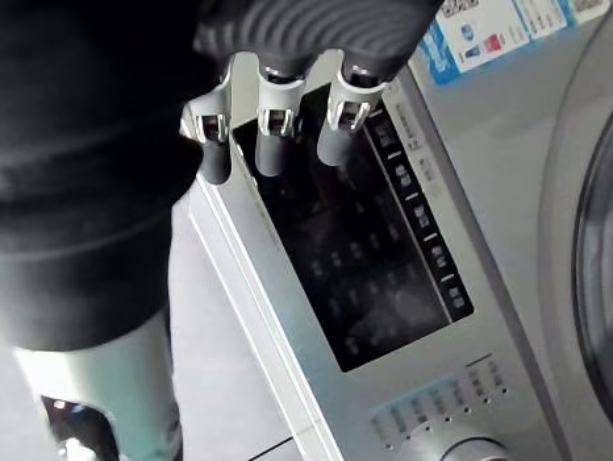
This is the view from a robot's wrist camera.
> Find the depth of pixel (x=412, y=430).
268 mm.
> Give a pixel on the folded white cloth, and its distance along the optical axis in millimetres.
I'd need a view that shows the folded white cloth, and this one doesn't.
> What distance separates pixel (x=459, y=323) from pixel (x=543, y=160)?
137 mm.
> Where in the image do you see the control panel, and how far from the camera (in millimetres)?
(x=371, y=249), 263 mm
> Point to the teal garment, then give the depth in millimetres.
I can't tell, because I don't see any teal garment.
